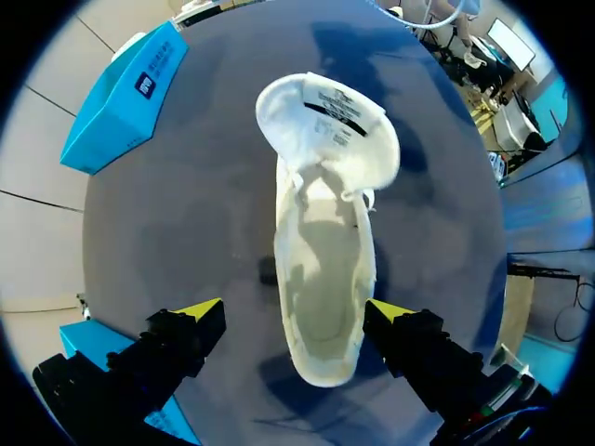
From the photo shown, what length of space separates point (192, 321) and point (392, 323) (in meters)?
0.09

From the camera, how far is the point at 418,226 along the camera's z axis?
218mm

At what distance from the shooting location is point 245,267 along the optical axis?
0.778ft

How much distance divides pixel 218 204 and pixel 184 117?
20.5 centimetres

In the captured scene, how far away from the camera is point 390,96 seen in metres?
0.24

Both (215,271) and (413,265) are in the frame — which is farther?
(215,271)

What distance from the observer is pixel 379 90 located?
24.5 cm

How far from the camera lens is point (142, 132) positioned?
10.25 inches

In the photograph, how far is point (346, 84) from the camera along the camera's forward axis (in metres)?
0.25

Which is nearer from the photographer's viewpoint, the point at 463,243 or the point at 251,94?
the point at 463,243

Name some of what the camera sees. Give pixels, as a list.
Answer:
- shoe [325, 251]

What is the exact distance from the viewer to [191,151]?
26.8 cm

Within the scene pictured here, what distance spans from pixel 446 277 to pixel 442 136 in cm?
21.8

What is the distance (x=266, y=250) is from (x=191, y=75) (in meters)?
0.43

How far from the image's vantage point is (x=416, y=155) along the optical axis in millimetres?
228

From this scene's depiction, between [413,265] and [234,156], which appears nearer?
[413,265]

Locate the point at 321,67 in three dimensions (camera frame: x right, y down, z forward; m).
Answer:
(0.045, -0.286, 0.262)

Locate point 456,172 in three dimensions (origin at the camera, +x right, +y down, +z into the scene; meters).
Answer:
(0.247, -0.085, 0.217)
